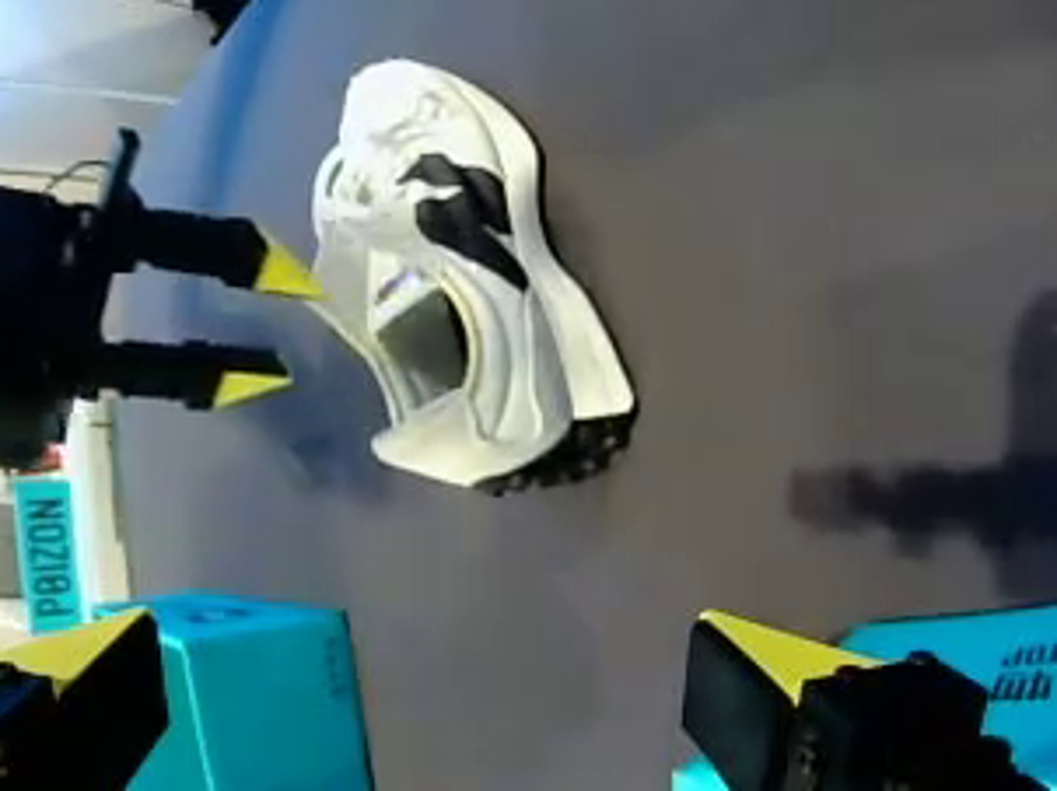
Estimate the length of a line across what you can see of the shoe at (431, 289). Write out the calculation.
Physical size ≈ 12.1 cm
Edge pixels: (333, 328), (548, 243)
Size in the image = sqrt((548 - 333)^2 + (328 - 243)^2) = 231 px
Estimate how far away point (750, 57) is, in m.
0.305
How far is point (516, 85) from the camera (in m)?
0.429
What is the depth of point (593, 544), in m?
0.379
